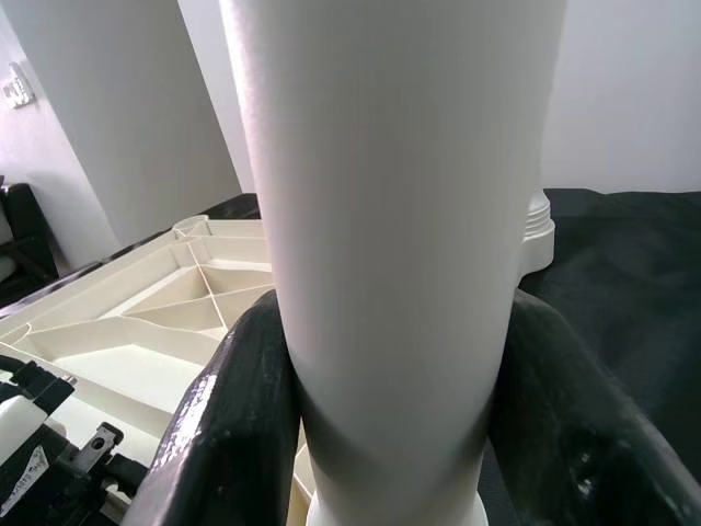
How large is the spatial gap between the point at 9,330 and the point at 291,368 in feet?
1.666

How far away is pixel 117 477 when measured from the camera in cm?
20.5

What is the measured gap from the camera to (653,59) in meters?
0.436

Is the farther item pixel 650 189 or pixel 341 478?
pixel 650 189

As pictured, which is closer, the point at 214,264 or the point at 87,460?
the point at 87,460

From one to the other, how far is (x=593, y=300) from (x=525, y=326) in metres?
0.342

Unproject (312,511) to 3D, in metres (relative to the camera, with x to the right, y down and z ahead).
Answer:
(-0.007, 0.052, 0.089)

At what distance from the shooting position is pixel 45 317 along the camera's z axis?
1.534 ft

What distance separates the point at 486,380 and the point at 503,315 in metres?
0.011

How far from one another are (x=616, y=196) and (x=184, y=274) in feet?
1.686

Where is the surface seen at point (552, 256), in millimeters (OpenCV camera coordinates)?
(192, -1, 412)

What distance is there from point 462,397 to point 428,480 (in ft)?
0.054

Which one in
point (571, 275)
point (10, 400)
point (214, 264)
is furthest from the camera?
point (214, 264)

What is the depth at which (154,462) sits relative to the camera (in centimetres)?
5.9

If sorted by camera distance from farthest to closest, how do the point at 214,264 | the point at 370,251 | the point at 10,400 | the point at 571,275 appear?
the point at 214,264, the point at 571,275, the point at 10,400, the point at 370,251

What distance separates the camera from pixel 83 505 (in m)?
0.190

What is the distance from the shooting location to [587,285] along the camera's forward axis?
1.261 feet

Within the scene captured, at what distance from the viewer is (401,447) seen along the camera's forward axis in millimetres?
65

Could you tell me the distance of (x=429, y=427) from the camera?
6.4 cm

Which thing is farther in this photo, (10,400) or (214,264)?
(214,264)

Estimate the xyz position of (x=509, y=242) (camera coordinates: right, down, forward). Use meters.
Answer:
(0.021, -0.002, 0.057)

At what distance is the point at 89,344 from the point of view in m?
0.414

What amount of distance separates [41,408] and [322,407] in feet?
0.488
